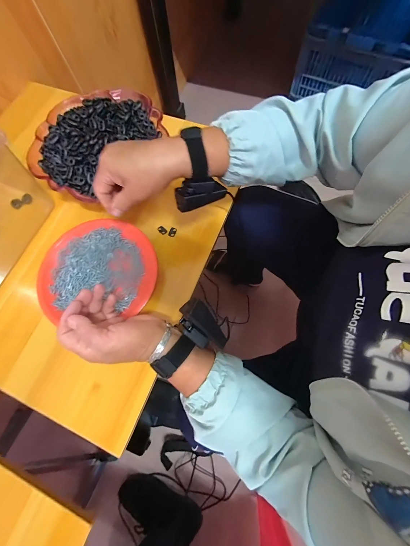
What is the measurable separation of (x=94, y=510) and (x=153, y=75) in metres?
1.595

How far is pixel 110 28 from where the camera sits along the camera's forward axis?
0.716 metres

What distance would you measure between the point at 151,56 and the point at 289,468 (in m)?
1.255

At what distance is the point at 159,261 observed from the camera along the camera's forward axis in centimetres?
40.7

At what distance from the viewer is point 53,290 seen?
1.224 ft

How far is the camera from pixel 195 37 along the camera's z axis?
108.7cm

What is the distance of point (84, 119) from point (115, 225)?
219 millimetres

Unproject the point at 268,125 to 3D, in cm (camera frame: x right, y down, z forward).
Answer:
(7.6, -17.6, 27.4)

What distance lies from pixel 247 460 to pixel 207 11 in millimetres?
1488

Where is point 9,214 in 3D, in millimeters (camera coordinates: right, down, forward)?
(-385, -115, 446)

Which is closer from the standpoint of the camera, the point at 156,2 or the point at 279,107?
the point at 279,107

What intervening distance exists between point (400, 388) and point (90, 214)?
503 millimetres

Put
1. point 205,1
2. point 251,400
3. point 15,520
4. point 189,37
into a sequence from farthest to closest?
point 189,37, point 205,1, point 15,520, point 251,400

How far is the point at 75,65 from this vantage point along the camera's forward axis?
641mm

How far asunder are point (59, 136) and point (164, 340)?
403mm

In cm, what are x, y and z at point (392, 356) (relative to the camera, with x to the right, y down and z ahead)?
(15.7, 7.0, 19.1)

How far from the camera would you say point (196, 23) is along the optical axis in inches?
40.05

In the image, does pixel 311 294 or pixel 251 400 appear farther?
pixel 311 294

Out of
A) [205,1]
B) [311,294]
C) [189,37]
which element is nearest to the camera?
[311,294]

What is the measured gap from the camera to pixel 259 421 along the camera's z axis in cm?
26.1

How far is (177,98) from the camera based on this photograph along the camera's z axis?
1040 mm

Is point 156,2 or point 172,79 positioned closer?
point 156,2

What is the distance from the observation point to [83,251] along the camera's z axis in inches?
15.35
